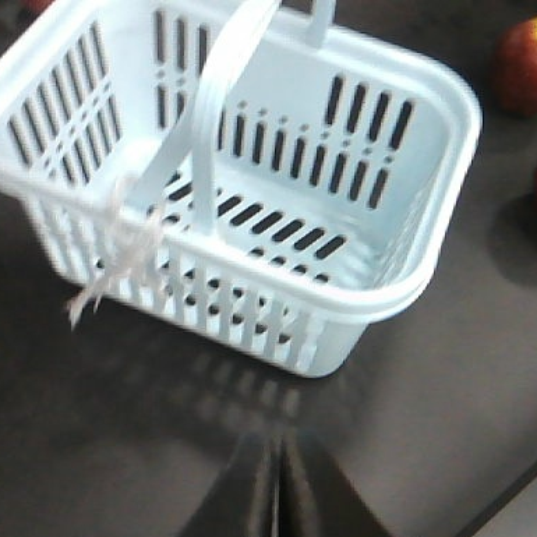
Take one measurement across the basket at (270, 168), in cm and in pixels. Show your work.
True size ≈ 27.1 cm
Edges: (1, 58), (442, 239)
Size in pixels = √((442 − 1)² + (239 − 58)²) = 477 px
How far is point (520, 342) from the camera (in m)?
0.522
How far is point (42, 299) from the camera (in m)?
0.500
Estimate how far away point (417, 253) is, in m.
0.371
